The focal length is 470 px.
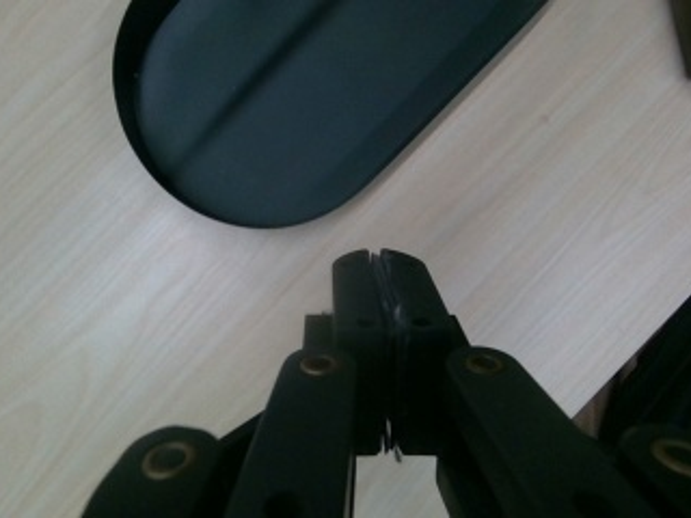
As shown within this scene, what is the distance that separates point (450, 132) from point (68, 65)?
22.2 cm

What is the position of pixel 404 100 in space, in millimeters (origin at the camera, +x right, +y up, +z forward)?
(35, 94, 278)

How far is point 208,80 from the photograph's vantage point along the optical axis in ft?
0.86

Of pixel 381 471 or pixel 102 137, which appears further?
pixel 381 471

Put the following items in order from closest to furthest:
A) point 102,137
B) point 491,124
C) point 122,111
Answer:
point 122,111
point 102,137
point 491,124

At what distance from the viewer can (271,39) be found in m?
0.27

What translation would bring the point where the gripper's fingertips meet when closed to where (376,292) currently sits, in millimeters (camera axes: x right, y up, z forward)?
(0, 1, -20)

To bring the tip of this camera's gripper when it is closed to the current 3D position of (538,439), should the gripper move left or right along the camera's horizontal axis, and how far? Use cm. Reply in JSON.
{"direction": "right", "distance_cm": 1.7}

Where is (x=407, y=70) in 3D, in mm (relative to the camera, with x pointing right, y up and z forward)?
(36, 111, 276)

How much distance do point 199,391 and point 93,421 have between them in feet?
0.21

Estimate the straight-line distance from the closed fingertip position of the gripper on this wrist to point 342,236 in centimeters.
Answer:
16.8

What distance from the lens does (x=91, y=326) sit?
0.880 feet

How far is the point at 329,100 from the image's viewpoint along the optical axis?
273 millimetres

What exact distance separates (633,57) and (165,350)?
33.6cm

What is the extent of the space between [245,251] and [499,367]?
8.65 inches

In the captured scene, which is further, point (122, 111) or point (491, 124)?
point (491, 124)

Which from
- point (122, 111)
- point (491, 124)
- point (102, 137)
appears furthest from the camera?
point (491, 124)

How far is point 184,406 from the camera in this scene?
27.9 cm

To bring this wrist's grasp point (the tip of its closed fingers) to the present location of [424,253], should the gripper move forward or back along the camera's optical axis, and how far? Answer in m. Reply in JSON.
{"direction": "forward", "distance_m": 0.174}

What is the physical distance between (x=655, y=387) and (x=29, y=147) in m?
0.45

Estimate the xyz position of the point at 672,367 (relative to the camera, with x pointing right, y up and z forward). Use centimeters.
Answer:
(24.0, -8.0, 34.9)

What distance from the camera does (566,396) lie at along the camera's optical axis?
0.30 metres

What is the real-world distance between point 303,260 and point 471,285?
0.10 m

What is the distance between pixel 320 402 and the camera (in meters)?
0.06

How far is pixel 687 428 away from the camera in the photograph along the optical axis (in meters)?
0.35

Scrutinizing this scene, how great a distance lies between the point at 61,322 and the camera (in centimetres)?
26.6
